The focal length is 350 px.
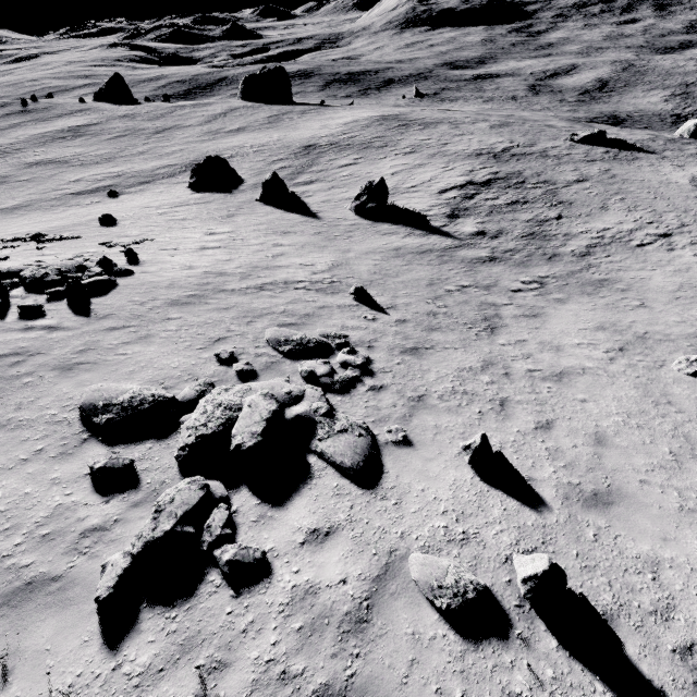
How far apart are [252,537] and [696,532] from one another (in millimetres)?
7768

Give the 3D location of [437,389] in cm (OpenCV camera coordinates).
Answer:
(239, 110, 940)

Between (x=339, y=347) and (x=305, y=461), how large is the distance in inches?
177

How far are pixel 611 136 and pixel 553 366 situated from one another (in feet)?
141

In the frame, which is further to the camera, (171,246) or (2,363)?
(171,246)

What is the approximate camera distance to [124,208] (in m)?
30.5

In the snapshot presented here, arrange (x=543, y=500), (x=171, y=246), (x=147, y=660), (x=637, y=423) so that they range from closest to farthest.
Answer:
(x=147, y=660), (x=543, y=500), (x=637, y=423), (x=171, y=246)

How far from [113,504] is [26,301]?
10384mm

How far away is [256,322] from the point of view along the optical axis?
11727 mm

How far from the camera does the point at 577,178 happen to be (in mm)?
28188

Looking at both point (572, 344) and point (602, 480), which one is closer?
point (602, 480)

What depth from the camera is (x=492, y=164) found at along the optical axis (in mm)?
31828

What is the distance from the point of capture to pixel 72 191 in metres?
38.6

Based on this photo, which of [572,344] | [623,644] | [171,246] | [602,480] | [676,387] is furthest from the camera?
[171,246]

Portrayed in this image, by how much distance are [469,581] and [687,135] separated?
204 ft

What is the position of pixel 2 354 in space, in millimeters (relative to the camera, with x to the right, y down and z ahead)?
(-9154, 159, 9227)

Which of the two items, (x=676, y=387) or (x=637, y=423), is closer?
(x=637, y=423)

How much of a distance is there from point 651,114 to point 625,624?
112 meters

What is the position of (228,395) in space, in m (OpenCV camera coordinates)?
(-2.72, 1.07, 7.88)

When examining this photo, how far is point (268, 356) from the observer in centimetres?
1004

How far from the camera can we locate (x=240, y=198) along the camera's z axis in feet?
97.3

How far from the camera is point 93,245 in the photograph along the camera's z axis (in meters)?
19.3

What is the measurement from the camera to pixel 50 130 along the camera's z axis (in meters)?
68.7
